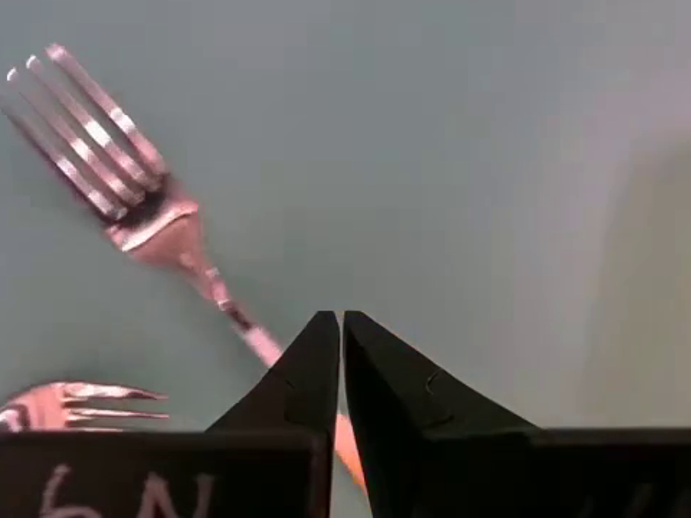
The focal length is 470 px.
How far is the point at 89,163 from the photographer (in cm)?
13.5

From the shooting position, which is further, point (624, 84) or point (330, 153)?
point (624, 84)

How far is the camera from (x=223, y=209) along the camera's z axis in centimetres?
14.5

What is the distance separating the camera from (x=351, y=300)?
15.3 cm

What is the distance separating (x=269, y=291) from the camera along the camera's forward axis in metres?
0.147

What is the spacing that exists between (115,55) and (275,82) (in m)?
0.051

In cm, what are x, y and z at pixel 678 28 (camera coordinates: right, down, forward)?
(13.3, -9.2, 19.8)

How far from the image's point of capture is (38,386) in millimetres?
127

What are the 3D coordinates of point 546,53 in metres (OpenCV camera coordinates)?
(0.075, -0.077, 0.181)

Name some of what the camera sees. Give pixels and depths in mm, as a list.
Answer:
- red-orange fork (120, 216): 137 mm

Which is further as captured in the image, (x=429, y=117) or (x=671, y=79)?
(x=671, y=79)

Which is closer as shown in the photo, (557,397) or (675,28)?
(557,397)

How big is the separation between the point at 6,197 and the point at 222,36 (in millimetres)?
84

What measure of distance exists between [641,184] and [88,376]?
0.670 ft

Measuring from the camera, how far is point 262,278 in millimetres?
147

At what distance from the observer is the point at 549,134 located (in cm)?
17.8

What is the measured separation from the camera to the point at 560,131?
0.179m

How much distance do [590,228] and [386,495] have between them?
14.1 cm
